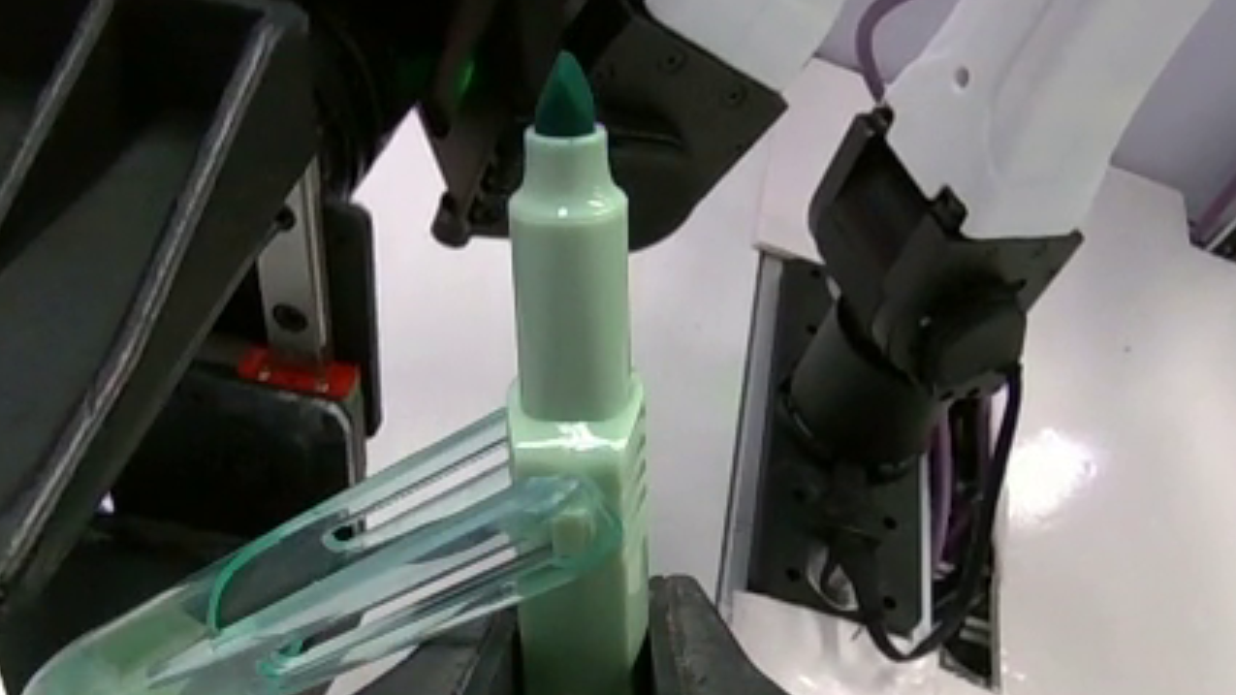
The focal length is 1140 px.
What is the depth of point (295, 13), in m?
0.137
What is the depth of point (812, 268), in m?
0.560
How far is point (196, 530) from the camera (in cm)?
21.3
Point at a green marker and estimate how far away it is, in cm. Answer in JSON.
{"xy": [580, 417], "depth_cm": 11.0}
